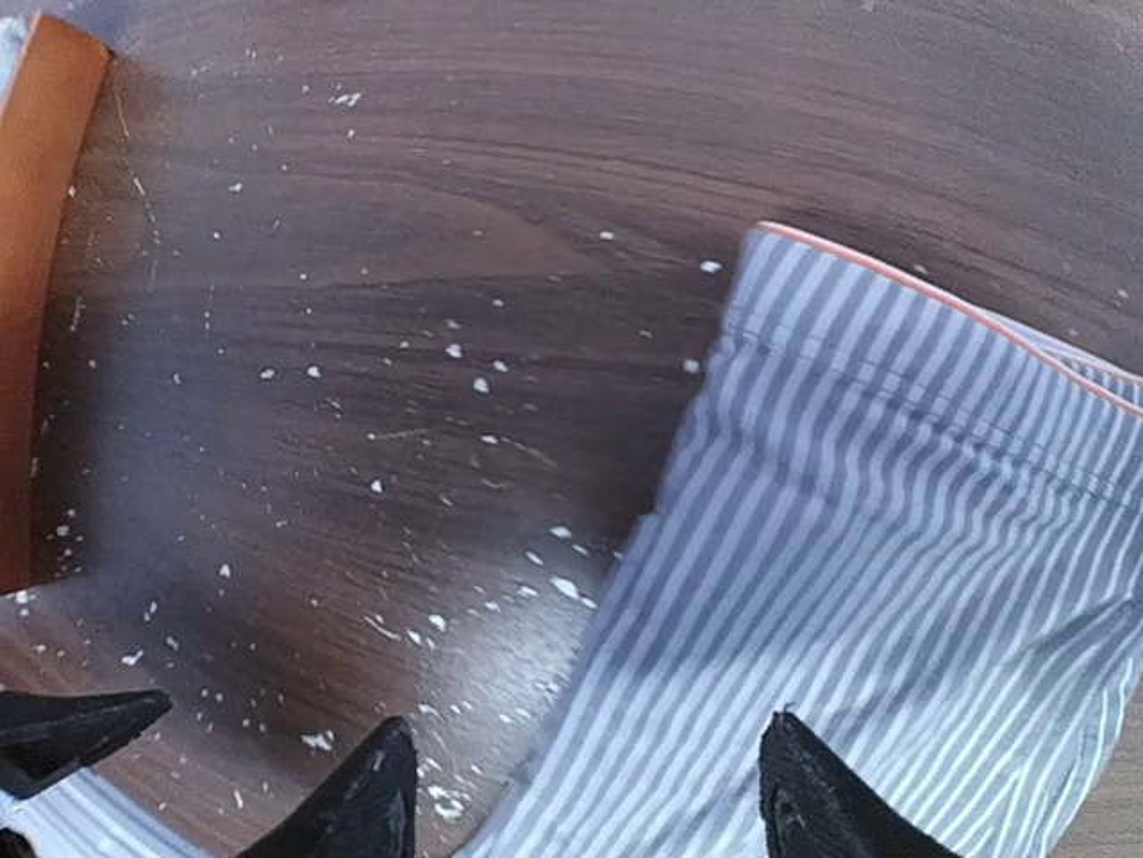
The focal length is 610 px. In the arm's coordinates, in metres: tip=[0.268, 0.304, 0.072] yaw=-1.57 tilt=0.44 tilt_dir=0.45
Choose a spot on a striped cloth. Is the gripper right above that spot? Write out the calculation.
Striped cloth: pixel (886, 549)
Going straight down, the gripper lands at: (634, 633)
Offset right in the image ≈ 0.064 m
Offset up in the image ≈ 0.022 m
Image right, in the arm's axes = (cos(yaw), sin(yaw)) = (cos(-1.57), sin(-1.57)) = (0.001, -1.000)
Image up, in the arm's axes = (-sin(yaw), cos(yaw)) = (1.000, 0.001)
Move = offset right × image right + offset up × image up = 0.064 × (0.001, -1.000) + 0.022 × (1.000, 0.001) = (0.022, -0.064) m
New position = tip + move = (0.268, 0.304) + (0.022, -0.064) = (0.290, 0.240) m
Length of the move = √(0.022² + (-0.064)²) = 0.068 m
Lined up (within 0.02 m)? 0.068 ≥ 0.02, so no
